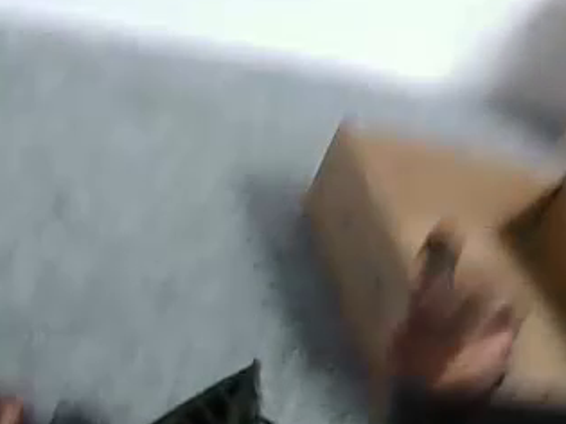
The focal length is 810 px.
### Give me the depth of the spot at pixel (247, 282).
35.8 cm

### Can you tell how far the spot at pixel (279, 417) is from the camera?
29.8 cm

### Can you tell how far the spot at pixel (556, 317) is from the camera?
41.9 cm

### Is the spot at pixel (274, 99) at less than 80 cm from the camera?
yes

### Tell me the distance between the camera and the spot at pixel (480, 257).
44.7 cm

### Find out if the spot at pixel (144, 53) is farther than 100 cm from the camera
no

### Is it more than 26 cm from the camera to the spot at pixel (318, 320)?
yes

